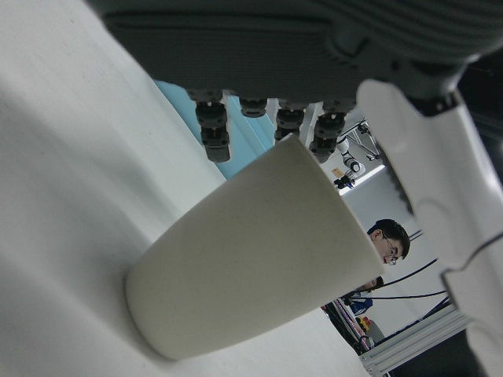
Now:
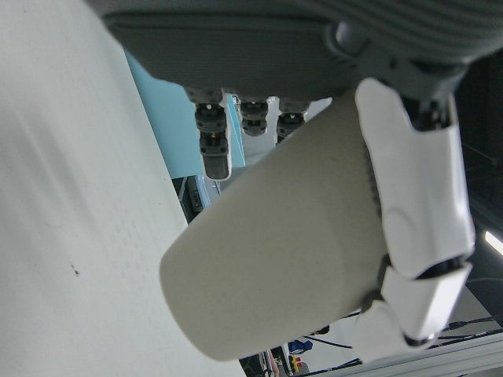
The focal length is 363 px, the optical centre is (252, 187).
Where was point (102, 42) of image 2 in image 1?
[173, 120]
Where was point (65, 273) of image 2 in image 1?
hidden
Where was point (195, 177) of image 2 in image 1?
hidden
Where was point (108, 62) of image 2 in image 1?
[183, 135]
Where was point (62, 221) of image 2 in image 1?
hidden
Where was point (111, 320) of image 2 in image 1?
[285, 337]
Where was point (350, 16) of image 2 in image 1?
on the gripper
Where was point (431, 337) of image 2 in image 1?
out of view
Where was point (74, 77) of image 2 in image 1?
[184, 163]
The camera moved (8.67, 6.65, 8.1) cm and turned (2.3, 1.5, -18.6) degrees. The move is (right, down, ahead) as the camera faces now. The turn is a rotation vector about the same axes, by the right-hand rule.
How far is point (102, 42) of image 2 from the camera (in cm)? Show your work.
In image 1: (173, 120)
Lens distortion: small
With the camera's turn undone = (173, 120) rotated by (-2.3, -1.5, 18.6) degrees = (187, 111)
Parallax in x = 187 - 102 = 85 px
Pixels from centre = 187 - 252 = -65 px
Depth = (focal length · move right - pixels from centre · move ahead) / parallax = (363 · 8.67 - (-65) · 8.1) / 85 = (3147.21 - (-526.5)) / 85 = 3673.71 / 85 = 43.2 cm
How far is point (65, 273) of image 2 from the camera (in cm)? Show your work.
In image 1: hidden, so can't triangulate
Depth by eye ≈ 25.5 cm
